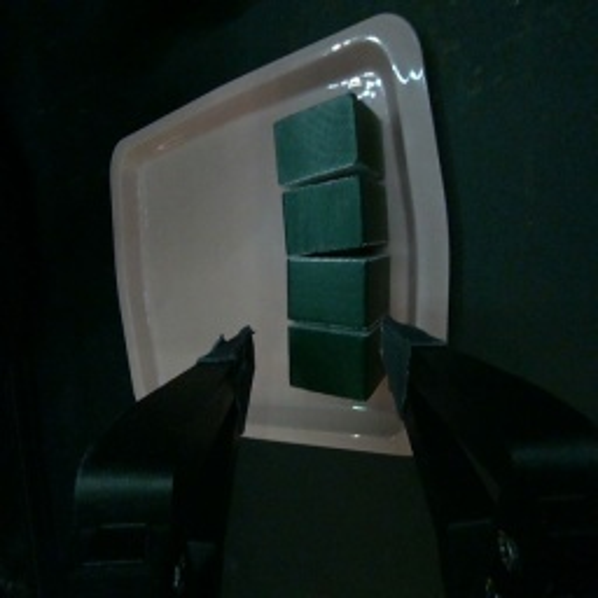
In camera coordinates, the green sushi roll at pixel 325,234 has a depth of 15.8 centimetres.
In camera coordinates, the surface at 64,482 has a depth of 33.8 centimetres.
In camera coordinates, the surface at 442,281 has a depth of 16.7 centimetres.
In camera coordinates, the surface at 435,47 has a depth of 16.6 centimetres.
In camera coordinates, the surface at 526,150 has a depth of 15.3 centimetres.
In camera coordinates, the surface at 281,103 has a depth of 19.5 centimetres.
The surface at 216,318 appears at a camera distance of 22.7 centimetres.
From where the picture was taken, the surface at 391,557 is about 18.7 centimetres away.
